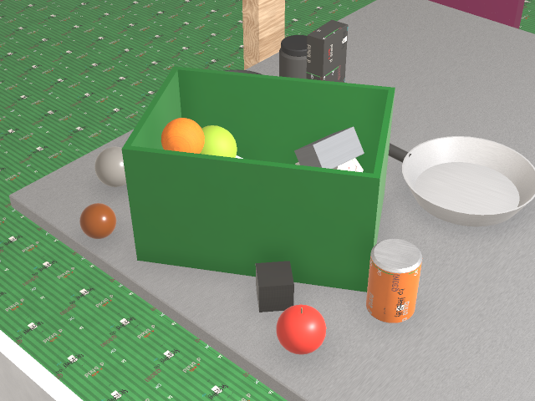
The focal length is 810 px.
what's the real distance the pan at 467,179 to the can at 393,281
(Unit: metres) Roughly is fine.

0.4 m

From the camera, how far is the cube at 274,286? (Unit: metres) Roughly is fine.

1.2 m

So how far away from us is the ball at 98,220 in this picture? (Unit: metres) Roughly is fine.

1.3 m

